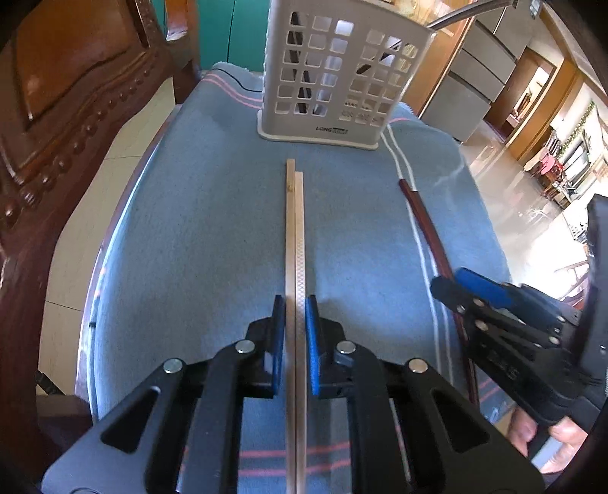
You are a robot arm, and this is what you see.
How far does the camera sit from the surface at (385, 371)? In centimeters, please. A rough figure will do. 7 centimeters.
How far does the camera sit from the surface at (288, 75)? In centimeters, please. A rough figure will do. 14 centimeters.
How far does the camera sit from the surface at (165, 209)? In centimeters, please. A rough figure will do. 13 centimeters.
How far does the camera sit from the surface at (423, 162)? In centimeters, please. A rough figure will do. 23 centimeters.
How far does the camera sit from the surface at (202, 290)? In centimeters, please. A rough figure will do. 13 centimeters.
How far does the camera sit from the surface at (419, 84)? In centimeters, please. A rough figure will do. 71 centimeters.
